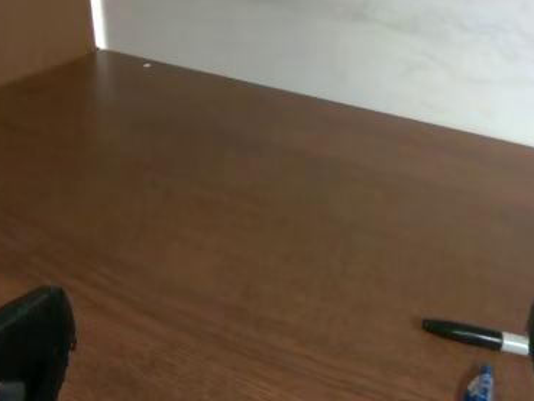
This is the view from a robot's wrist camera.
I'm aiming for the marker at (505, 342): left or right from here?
right

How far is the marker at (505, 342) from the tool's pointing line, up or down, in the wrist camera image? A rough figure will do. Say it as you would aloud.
seven inches down

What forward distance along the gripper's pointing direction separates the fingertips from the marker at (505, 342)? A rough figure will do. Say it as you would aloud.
six inches

